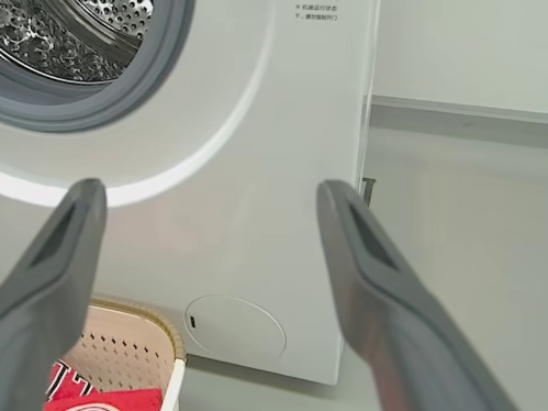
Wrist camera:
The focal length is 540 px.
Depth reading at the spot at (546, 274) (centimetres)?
around 79.4 cm

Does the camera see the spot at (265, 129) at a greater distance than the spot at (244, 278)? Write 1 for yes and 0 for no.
0

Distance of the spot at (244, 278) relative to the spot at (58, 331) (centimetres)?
around 44.6 cm

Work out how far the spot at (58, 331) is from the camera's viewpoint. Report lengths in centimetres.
around 8.2 cm

